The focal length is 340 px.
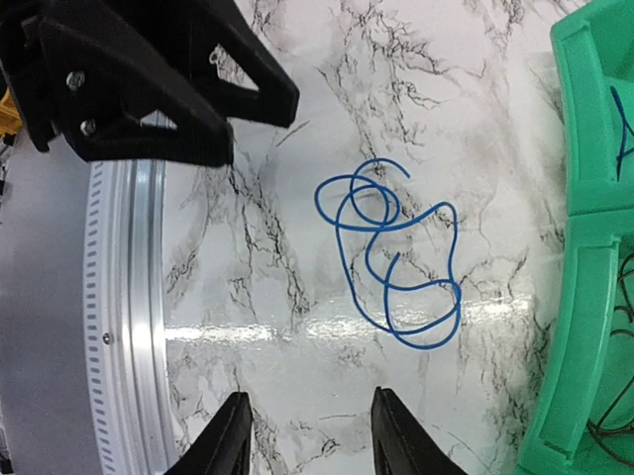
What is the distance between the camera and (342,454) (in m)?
0.176

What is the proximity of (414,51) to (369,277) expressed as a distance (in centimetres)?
15.6

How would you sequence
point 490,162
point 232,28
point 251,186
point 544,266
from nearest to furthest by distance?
point 232,28 < point 544,266 < point 490,162 < point 251,186

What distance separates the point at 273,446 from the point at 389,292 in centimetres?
12.6

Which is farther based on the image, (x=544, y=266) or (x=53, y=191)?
(x=53, y=191)

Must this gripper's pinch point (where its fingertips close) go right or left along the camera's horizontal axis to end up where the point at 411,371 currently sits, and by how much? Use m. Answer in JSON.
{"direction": "right", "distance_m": 0.055}

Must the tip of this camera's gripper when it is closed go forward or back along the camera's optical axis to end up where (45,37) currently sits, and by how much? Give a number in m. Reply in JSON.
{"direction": "back", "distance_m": 0.021}

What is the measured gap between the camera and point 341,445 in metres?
0.177

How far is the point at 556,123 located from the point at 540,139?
17mm

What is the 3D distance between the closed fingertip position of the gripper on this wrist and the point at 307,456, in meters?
0.125

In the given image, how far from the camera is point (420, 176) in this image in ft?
0.625

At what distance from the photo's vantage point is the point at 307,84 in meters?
0.233

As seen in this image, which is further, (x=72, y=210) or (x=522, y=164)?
(x=72, y=210)

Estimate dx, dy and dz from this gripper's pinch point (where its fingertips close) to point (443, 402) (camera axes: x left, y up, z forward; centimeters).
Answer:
(-7.2, -4.0, 6.8)

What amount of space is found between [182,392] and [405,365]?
163mm

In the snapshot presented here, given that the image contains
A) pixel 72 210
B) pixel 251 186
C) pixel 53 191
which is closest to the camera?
pixel 251 186

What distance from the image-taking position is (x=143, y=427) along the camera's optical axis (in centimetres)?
23.9

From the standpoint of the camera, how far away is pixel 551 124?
164 mm

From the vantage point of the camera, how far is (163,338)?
0.243 meters

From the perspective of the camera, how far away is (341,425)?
7.09 inches

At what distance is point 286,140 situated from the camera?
23.0 cm

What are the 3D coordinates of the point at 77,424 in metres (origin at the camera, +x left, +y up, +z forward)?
(0.255, -0.209, 0.277)

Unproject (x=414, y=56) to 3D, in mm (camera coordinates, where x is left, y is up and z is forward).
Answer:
(-73, 122, 205)

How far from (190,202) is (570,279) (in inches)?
9.87

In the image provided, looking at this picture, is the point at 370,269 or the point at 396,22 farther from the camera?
the point at 396,22

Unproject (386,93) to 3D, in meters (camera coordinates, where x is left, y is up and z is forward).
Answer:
(-0.051, 0.093, 0.208)

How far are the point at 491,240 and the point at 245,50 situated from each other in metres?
0.153
